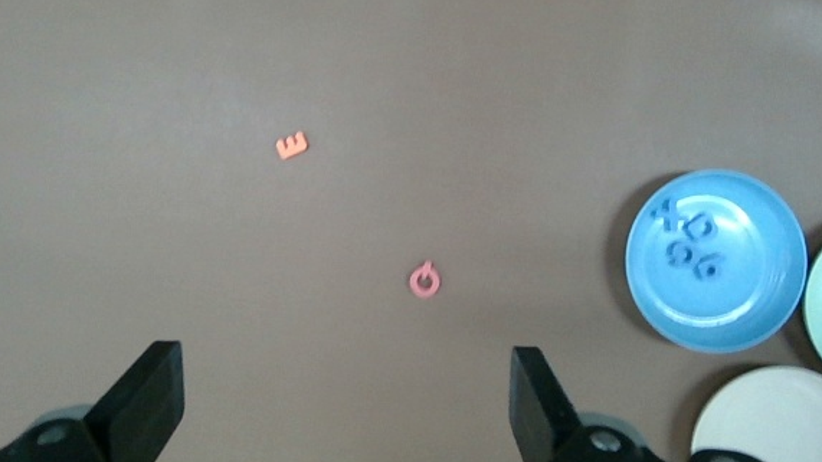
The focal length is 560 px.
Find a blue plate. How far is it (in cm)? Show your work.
Location: (716, 255)
Endpoints: (716, 170), (716, 351)
Apparent span = 351 - 170 = 181 px
Real span ≈ 19.8 cm
Depth = focal length · real span / apparent span = 560 · 19.8 / 181 = 61.3 cm
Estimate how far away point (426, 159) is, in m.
0.639
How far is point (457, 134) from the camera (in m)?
0.640
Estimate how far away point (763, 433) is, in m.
0.612
